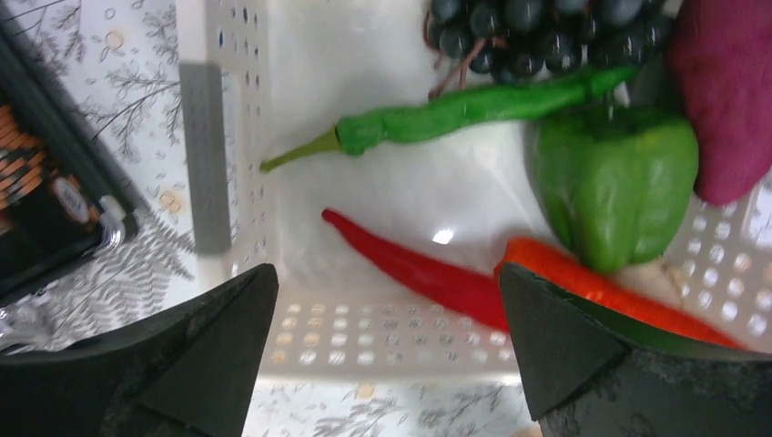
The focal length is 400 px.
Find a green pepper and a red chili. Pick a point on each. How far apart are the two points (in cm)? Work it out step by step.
Green pepper: at (406, 125), depth: about 21.7 cm
Red chili: at (464, 290), depth: about 22.8 cm
Difference across the image: about 9.9 cm
Depth difference = 22.8 - 21.7 = 1.1 cm
Straight-line distance = sqrt(difference across the image^2 + depth difference^2) = sqrt(9.9^2 + 1.1^2) = 10.0 cm
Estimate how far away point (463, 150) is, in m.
0.244
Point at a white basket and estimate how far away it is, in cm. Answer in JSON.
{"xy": [333, 55], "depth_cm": 22.6}
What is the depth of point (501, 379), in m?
0.193
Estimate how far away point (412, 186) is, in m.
0.248
